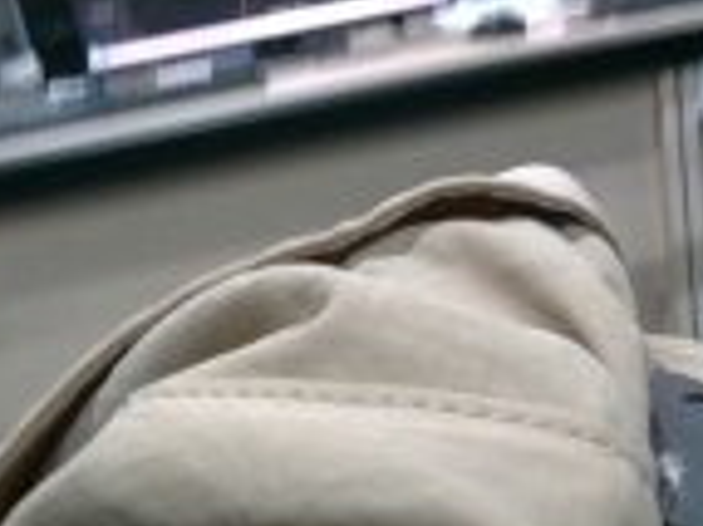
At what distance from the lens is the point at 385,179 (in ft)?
4.704

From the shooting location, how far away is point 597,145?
1525 mm

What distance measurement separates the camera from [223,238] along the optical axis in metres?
1.377

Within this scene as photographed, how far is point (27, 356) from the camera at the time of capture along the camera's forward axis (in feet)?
4.292

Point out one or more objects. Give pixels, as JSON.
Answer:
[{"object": "garment", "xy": [405, 405]}]

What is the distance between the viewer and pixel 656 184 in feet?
5.141

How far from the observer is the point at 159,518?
0.264 feet

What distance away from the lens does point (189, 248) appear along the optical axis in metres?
1.365

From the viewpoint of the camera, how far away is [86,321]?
4.364 feet
